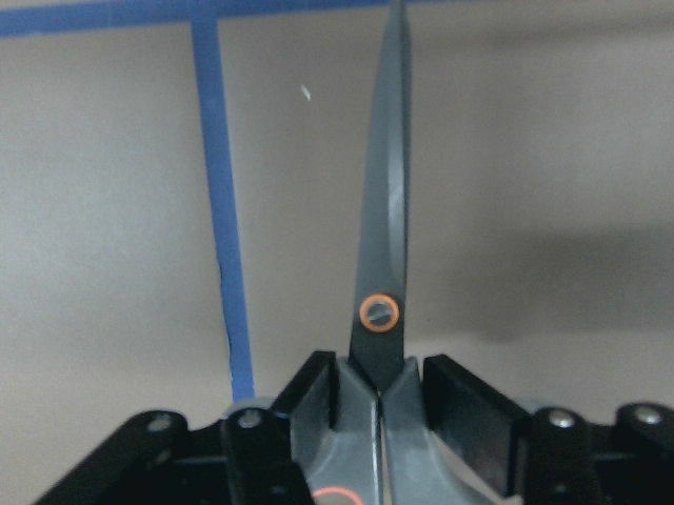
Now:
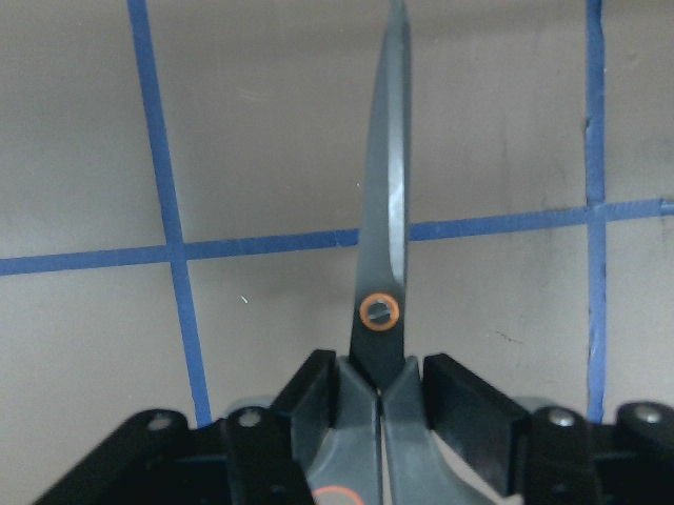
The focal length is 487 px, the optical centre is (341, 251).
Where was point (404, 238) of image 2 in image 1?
moved
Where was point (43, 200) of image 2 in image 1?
out of view
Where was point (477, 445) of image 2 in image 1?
on the gripper
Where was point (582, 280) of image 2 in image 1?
out of view
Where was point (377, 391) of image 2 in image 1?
moved
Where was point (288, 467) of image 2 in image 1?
on the gripper
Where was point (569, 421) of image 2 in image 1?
on the gripper
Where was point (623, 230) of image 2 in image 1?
out of view
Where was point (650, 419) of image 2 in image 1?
on the gripper
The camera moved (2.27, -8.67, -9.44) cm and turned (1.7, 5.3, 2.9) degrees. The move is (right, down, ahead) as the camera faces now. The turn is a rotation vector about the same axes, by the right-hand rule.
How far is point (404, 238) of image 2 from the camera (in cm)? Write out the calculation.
Same point in image 1: it moved, so can't triangulate
Estimated depth ≈ 14.0 cm
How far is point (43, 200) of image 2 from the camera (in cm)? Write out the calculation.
Same point in image 1: out of view, so can't triangulate
Estimated depth ≈ 26.8 cm
